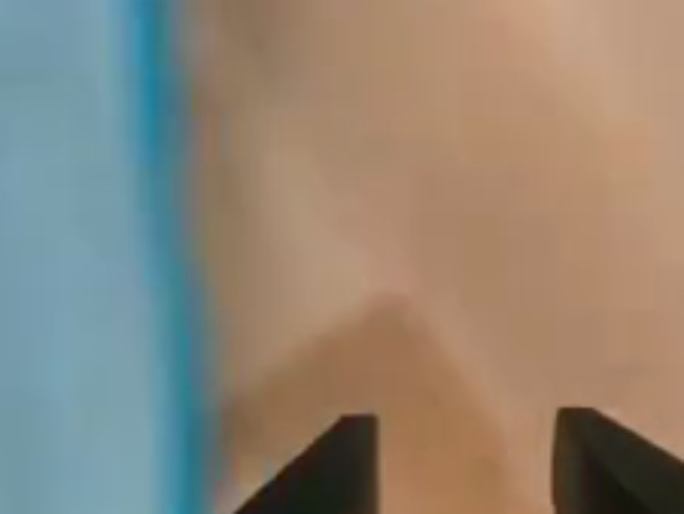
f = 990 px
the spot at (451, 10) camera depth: 161 millimeters
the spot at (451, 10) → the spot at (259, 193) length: 43 millimeters
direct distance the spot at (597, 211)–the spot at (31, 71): 96 millimeters
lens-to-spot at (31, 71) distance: 166 millimeters
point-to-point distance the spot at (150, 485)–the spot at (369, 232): 56 millimeters
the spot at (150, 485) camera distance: 165 millimeters
